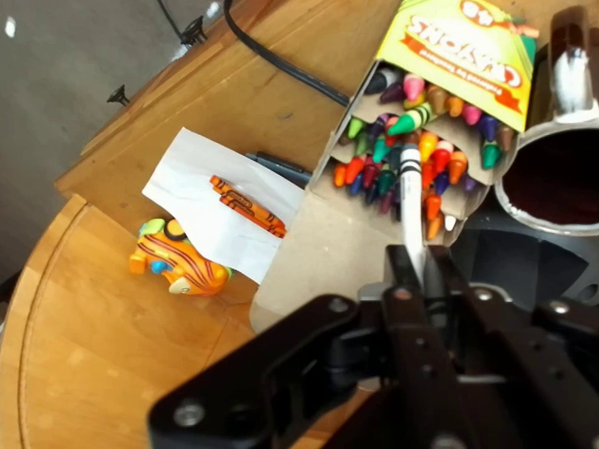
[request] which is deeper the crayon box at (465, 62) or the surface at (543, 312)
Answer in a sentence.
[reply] Between the crayon box at (465, 62) and the surface at (543, 312), the object deeper in the scene is the crayon box at (465, 62).
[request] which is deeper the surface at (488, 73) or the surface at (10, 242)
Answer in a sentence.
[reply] Between the surface at (488, 73) and the surface at (10, 242), the object deeper in the scene is the surface at (10, 242).
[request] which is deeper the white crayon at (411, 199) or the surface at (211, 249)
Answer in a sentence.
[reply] Between the white crayon at (411, 199) and the surface at (211, 249), the object deeper in the scene is the surface at (211, 249).
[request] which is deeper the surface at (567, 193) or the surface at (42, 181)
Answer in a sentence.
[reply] Between the surface at (567, 193) and the surface at (42, 181), the object deeper in the scene is the surface at (42, 181).
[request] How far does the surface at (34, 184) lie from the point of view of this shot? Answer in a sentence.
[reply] Seen from the camera, the surface at (34, 184) lies at a depth of 262.9 cm.
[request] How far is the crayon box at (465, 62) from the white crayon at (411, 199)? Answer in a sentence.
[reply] The estimated distance from the white crayon at (411, 199) to the crayon box at (465, 62) is 7.6 cm.
